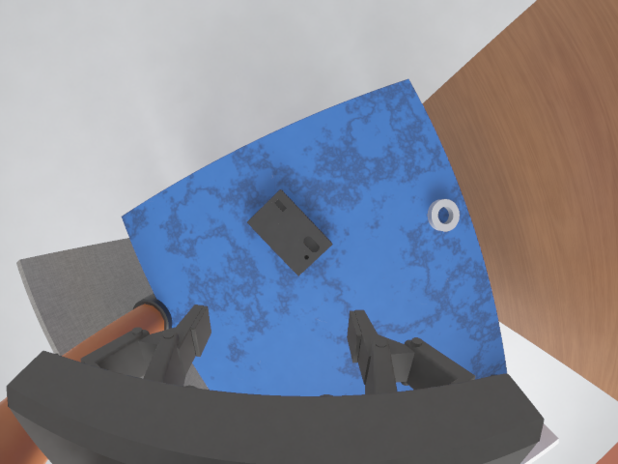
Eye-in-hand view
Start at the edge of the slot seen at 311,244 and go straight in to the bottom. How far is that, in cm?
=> 0.6
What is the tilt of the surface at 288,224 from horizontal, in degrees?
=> 0
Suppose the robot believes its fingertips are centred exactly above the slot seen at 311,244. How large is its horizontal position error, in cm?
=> 1.6
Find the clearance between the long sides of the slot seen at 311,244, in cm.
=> 1.6
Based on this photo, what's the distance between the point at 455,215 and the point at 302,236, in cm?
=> 27.7
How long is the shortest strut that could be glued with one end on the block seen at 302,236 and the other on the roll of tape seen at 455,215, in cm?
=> 18.2
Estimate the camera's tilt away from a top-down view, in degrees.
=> 5
